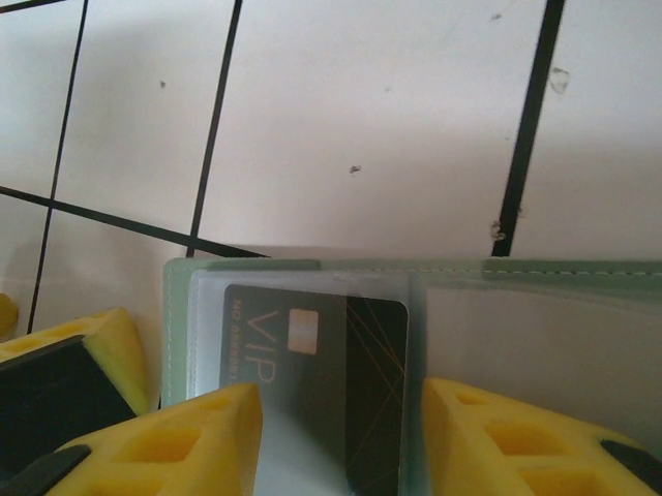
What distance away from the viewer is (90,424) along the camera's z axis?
114 mm

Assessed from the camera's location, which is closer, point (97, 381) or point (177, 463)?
point (177, 463)

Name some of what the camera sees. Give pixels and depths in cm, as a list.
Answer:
- black credit card [341, 383]: 10.5 cm
- card holder [538, 282]: 8.9 cm

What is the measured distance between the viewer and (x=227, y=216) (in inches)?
5.34

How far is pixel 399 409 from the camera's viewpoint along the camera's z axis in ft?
0.323

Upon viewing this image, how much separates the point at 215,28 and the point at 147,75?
0.038 metres

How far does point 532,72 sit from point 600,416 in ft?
0.247

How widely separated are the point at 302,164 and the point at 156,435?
0.081 m

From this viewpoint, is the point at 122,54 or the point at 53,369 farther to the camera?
the point at 122,54

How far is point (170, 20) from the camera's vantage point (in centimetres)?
15.7

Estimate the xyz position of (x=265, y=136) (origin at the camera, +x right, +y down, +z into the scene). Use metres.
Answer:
(-0.021, -0.037, 0.130)

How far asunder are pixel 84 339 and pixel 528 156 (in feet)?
0.411

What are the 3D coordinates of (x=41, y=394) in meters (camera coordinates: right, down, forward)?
(-0.074, 0.036, 0.104)

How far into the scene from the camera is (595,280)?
84 millimetres

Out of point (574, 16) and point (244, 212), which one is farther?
point (244, 212)

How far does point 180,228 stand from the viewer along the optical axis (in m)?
0.147

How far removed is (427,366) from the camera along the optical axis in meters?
0.100

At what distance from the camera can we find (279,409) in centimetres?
11.4
